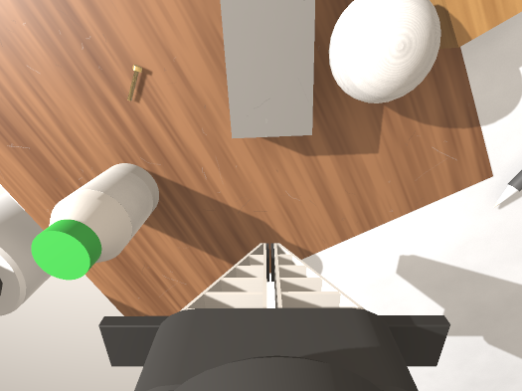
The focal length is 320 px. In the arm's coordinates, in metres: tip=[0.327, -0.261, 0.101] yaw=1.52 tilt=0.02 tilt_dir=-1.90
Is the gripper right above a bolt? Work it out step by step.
Bolt: at (134, 81)
Where the gripper would land: (270, 206)
Gap right in the picture ~ -0.089 m
Gap up in the picture ~ 0.092 m
Picture right, in the arm's axes = (cos(yaw), sin(yaw)) = (cos(1.52), sin(1.52)) = (0.051, 0.999)
Picture up, in the arm's axes = (-sin(yaw), cos(yaw)) = (-0.999, 0.051)
Move = gap right * picture right + gap up * picture up = -0.089 * (0.051, 0.999) + 0.092 * (-0.999, 0.051) = (-0.096, -0.084) m
Goal = tip + move = (0.327, -0.261) + (-0.096, -0.084) = (0.231, -0.345) m
Length of the move = sqrt((-0.096)**2 + (-0.084)**2) = 0.128 m
Lined up (within 0.02 m)? 0.128 >= 0.02, so no
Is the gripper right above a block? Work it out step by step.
Block: at (268, 57)
Where the gripper would land: (270, 206)
Gap right in the picture ~ 0.000 m
Gap up in the picture ~ 0.104 m
Picture right, in the arm's axes = (cos(yaw), sin(yaw)) = (cos(1.52), sin(1.52)) = (0.051, 0.999)
Picture up, in the arm's axes = (-sin(yaw), cos(yaw)) = (-0.999, 0.051)
Move = gap right * picture right + gap up * picture up = 0.000 * (0.051, 0.999) + 0.104 * (-0.999, 0.051) = (-0.104, 0.005) m
Goal = tip + move = (0.327, -0.261) + (-0.104, 0.005) = (0.223, -0.256) m
Length of the move = sqrt((-0.104)**2 + 0.005**2) = 0.104 m
Lined up (within 0.02 m)? 0.104 >= 0.02, so no
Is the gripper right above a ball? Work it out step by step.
Ball: at (385, 43)
Where the gripper would land: (270, 206)
Gap right in the picture ~ 0.055 m
Gap up in the picture ~ 0.109 m
Picture right, in the arm's axes = (cos(yaw), sin(yaw)) = (cos(1.52), sin(1.52)) = (0.051, 0.999)
Picture up, in the arm's axes = (-sin(yaw), cos(yaw)) = (-0.999, 0.051)
Move = gap right * picture right + gap up * picture up = 0.055 * (0.051, 0.999) + 0.109 * (-0.999, 0.051) = (-0.106, 0.061) m
Goal = tip + move = (0.327, -0.261) + (-0.106, 0.061) = (0.221, -0.200) m
Length of the move = sqrt((-0.106)**2 + 0.061**2) = 0.122 m
Lined up (within 0.02 m)? 0.122 >= 0.02, so no
